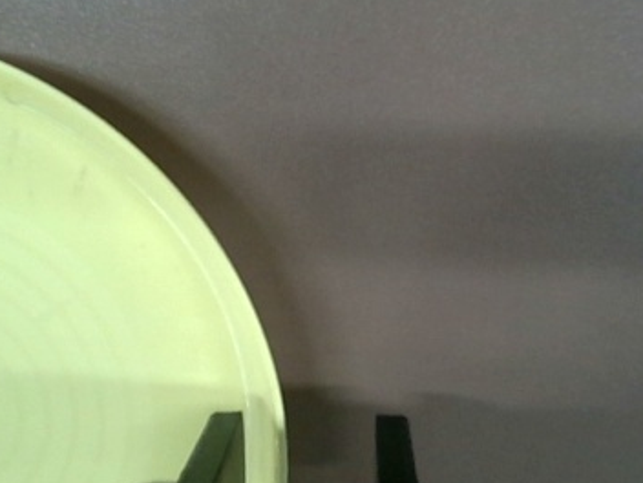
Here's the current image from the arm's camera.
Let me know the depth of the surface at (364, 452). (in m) 0.176 m
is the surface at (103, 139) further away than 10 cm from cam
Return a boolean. true
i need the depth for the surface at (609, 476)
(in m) 0.172 m
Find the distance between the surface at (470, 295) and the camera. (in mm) 165 mm
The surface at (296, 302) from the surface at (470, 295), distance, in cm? 4.1 cm
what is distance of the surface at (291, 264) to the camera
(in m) 0.167 m
